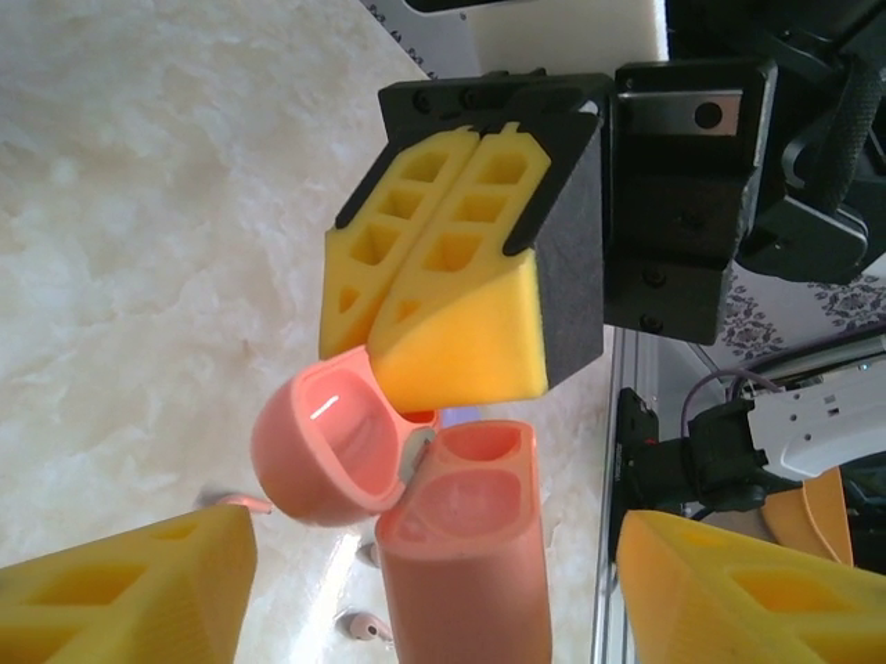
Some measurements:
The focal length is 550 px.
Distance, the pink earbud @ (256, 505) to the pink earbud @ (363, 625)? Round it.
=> A string stretched from the pink earbud @ (256, 505) to the pink earbud @ (363, 625) would measure 9 cm.
